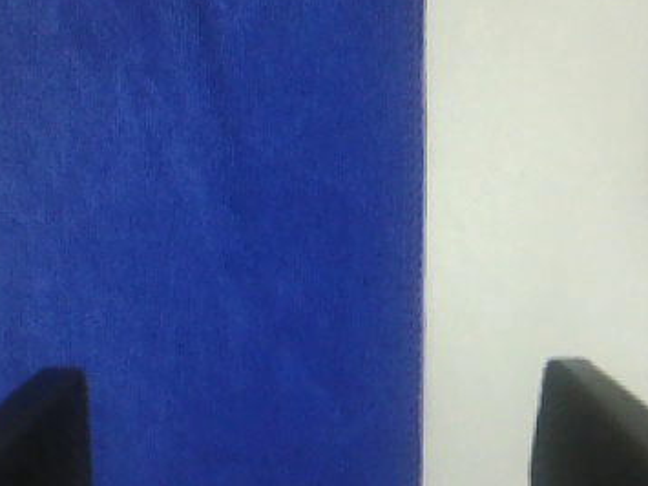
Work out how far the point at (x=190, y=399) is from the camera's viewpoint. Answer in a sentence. From the lens, the point at (x=190, y=399) is about 34.5 cm away.
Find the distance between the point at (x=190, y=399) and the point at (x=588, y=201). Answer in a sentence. Measured point to point, the point at (x=190, y=399) and the point at (x=588, y=201) are 16.6 cm apart.
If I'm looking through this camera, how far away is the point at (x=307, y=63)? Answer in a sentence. The z-distance from the camera to the point at (x=307, y=63) is 28.4 cm.
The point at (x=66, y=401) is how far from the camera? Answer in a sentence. The image puts the point at (x=66, y=401) at a depth of 11.2 cm.
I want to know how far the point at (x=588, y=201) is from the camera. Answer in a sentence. The range from the camera to the point at (x=588, y=201) is 26.2 cm.
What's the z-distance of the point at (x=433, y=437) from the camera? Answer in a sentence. In this image, the depth of the point at (x=433, y=437) is roughly 30.6 cm.
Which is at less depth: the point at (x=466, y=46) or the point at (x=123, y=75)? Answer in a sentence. Of the point at (x=466, y=46) and the point at (x=123, y=75), nearest the camera position is the point at (x=466, y=46).
